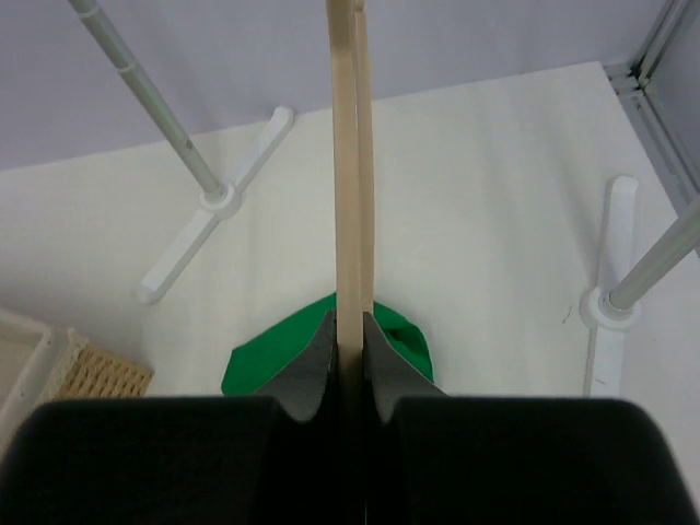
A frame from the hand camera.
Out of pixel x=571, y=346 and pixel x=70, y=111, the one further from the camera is pixel x=70, y=111.
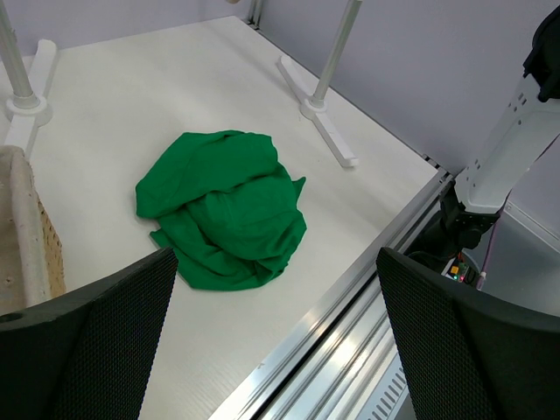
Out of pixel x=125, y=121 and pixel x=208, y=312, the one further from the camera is pixel x=125, y=121.
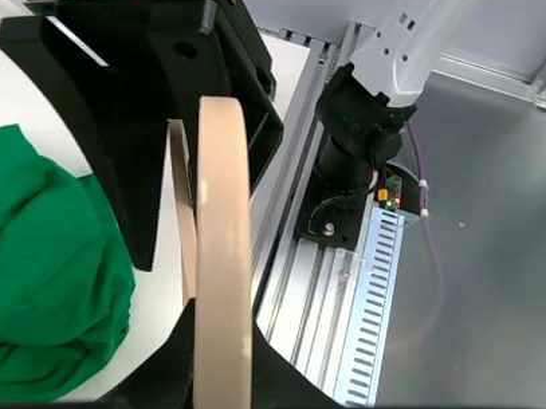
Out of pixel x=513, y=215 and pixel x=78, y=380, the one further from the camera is pixel x=513, y=215.
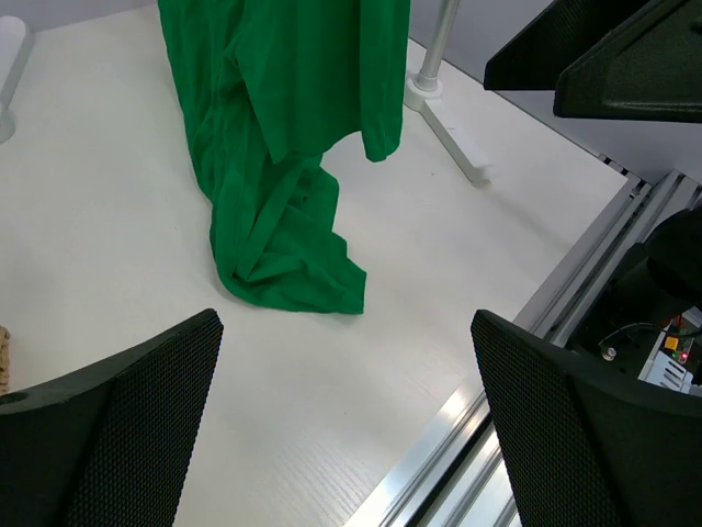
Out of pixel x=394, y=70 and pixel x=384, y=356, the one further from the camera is pixel x=384, y=356.
